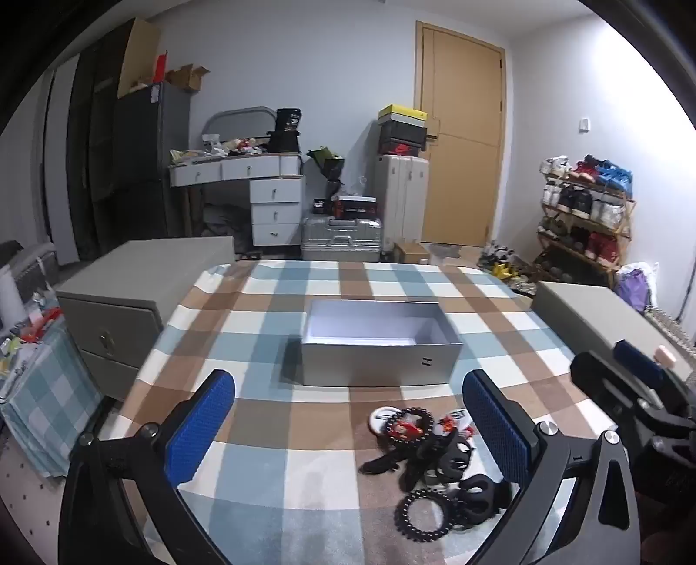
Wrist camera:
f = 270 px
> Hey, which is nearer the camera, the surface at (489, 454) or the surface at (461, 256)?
surface at (489, 454)
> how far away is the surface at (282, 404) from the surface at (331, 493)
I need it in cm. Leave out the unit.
12
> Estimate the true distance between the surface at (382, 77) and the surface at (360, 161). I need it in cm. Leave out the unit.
79
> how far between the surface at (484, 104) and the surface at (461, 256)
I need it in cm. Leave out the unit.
147
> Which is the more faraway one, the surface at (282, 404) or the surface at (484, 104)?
surface at (484, 104)
